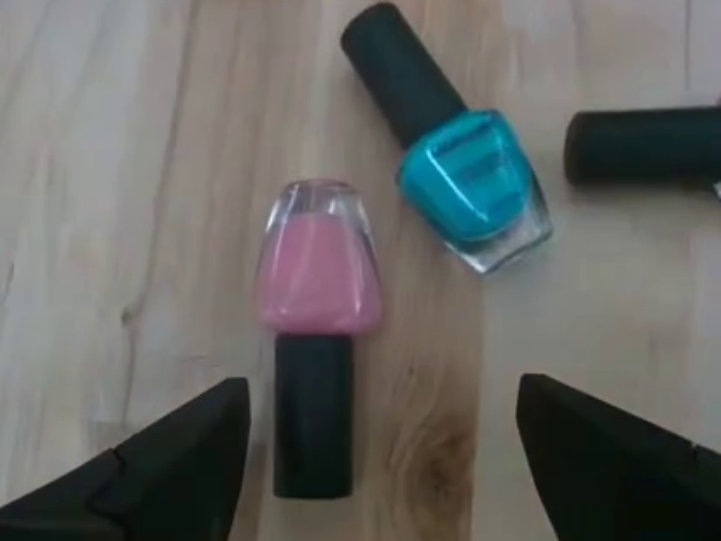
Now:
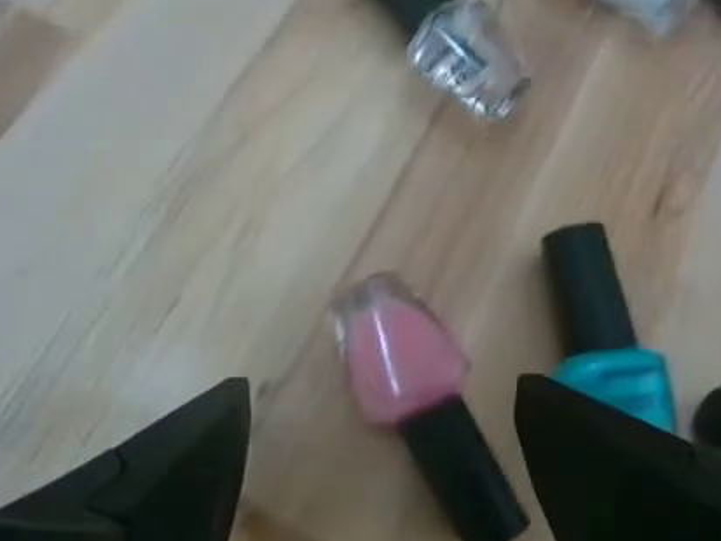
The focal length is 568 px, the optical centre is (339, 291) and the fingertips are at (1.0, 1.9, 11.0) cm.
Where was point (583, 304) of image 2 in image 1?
[399, 91]
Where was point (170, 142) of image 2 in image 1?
out of view
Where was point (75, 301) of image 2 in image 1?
out of view
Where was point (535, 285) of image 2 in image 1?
[360, 98]
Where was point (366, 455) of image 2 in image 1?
[247, 339]
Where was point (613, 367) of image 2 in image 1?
[448, 138]
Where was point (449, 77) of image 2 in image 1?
out of view
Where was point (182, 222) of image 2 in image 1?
out of view
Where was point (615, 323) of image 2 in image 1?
[438, 95]
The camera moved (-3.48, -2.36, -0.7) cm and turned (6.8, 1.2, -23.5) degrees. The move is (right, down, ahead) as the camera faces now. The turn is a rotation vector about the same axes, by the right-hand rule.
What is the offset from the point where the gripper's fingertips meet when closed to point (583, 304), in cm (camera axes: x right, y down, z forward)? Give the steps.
Match in image 1: (399, 91)
Lens distortion: small
With the camera's turn undone = (399, 91) rotated by (-6.8, -1.2, 23.5) degrees = (445, 199)
Disparity in x = 445 - 583 = -138 px
Pixels from centre = 445 - 339 = 106 px
Depth = (focal length × move right - pixels from centre × move ahead) / disparity = (568 × (-3.48) - 106 × (-0.7)) / (-138) = (-1976.64 - (-74.2)) / (-138) = -1902.44 / (-138) = 13.8 cm
Right of the camera = (x - centre x) × depth / focal length = (583 - 339) × 13.8 / 568 = 5.9 cm
Down from the camera = (y - centre y) × depth / focal length = (304 - 291) × 13.8 / 568 = 0.3 cm
Offset = (right, down, depth) - fingertips = (5.9, 0.3, 13.8) - (1.0, 1.9, 11.0) = (4.9, -1.6, 2.8) cm
Would closing now pinch that exact spot? no
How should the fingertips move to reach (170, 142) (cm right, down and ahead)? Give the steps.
Match in image 1: out of view, so can't triangulate
Depth by eye ≈ 15.5 cm
Right of the camera = (x - centre x) × depth / focal length = (170 - 339) × 15.5 / 568 = -4.6 cm
Down from the camera = (y - centre y) × depth / focal length = (142 - 291) × 15.5 / 568 = -4.1 cm
Offset = (right, down, depth) - fingertips = (-4.6, -4.1, 15.5) - (1.0, 1.9, 11.0) = (-5.6, -6.0, 4.5) cm
Would closing now pinch that exact spot? no
